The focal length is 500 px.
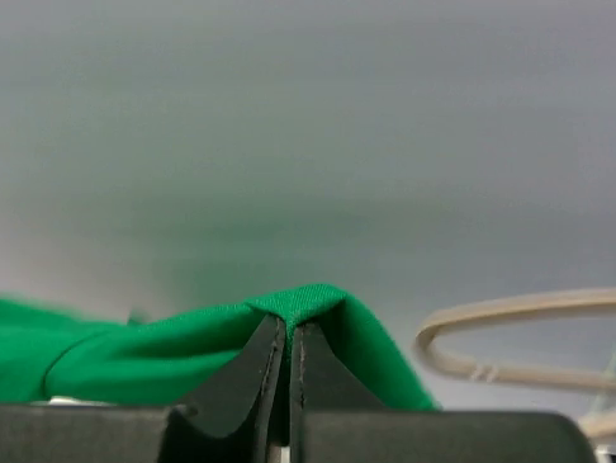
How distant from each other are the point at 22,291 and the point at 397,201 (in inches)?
23.53

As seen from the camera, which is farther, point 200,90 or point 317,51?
point 200,90

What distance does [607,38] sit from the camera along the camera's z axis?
44.1cm

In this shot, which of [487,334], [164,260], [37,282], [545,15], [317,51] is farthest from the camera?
[37,282]

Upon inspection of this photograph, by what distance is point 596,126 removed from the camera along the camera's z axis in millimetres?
471

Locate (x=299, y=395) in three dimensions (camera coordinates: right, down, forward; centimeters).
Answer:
(-0.1, 2.8, 8.4)

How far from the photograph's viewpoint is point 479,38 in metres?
0.464

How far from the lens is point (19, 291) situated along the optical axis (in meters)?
0.768

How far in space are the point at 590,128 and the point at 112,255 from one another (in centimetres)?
59.2

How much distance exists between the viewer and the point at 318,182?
0.560 meters

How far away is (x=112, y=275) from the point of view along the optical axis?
0.703 meters

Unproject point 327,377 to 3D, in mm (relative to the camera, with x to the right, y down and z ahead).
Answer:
(4, 27, 91)

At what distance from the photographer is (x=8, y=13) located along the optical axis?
0.548 m

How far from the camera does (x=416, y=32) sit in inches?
18.67

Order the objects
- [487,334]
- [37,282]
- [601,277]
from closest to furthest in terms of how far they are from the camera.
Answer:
[601,277] < [487,334] < [37,282]

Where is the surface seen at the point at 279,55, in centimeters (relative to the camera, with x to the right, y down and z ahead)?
(-2.9, -17.5, 50.9)

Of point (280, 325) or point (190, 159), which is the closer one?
point (280, 325)

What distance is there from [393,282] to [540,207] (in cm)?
18.5

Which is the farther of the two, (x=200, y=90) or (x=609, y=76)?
(x=200, y=90)

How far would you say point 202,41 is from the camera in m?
0.516

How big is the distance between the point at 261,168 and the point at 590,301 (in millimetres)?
354

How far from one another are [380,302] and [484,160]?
21.6 cm

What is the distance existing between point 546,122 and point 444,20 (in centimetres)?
13.8
